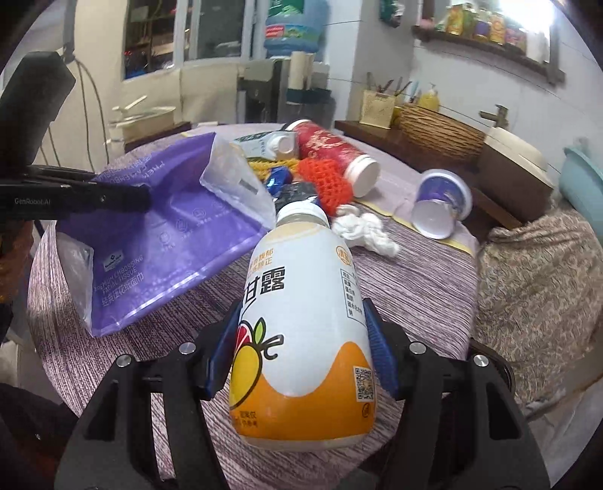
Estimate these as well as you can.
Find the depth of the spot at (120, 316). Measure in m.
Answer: About 0.112 m.
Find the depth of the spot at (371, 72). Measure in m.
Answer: About 0.766 m.
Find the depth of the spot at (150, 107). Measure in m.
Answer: About 0.787 m.
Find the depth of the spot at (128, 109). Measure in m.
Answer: About 0.546 m.
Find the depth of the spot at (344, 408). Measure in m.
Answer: About 0.060 m.
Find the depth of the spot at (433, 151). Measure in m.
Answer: About 0.599 m.
